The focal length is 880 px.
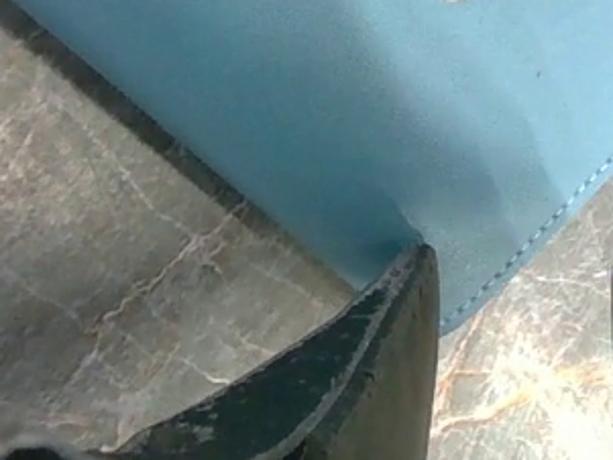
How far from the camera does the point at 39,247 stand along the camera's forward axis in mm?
139

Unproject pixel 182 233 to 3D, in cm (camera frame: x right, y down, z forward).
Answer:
(-1.9, 0.0, 15.0)

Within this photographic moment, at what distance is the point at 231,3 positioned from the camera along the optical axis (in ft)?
0.40

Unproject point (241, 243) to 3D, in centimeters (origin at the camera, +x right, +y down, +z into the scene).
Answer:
(-1.0, 0.2, 15.6)

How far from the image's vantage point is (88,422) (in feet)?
0.48

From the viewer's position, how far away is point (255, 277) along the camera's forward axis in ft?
0.52

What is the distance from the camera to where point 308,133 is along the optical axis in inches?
5.32

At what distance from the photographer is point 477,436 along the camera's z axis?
189mm

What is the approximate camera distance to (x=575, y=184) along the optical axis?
0.15 m

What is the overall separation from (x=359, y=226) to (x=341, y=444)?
0.07m

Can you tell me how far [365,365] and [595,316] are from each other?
130mm

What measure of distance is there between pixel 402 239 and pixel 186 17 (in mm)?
50

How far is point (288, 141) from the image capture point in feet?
0.45

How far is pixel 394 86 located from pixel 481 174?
0.02 metres

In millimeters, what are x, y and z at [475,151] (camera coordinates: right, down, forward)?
(28, -13, 143)

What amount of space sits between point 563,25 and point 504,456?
10.1 centimetres

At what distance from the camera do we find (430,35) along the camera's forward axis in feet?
0.43

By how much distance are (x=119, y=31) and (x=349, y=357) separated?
0.182 ft
